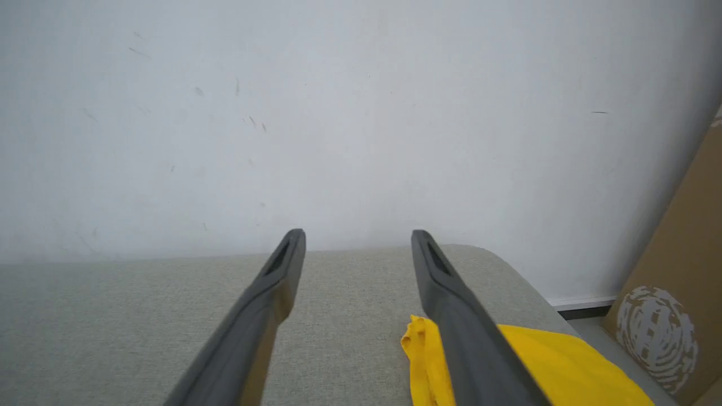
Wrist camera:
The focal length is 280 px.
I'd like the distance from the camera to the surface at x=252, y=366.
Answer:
6.2 cm
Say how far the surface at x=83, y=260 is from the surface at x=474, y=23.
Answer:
92.4 cm
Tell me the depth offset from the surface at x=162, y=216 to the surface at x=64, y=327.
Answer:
-25.4 cm
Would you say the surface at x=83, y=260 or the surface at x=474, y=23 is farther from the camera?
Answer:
the surface at x=83, y=260
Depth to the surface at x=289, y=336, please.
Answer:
30.6 cm
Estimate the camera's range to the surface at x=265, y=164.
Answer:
53.1 cm
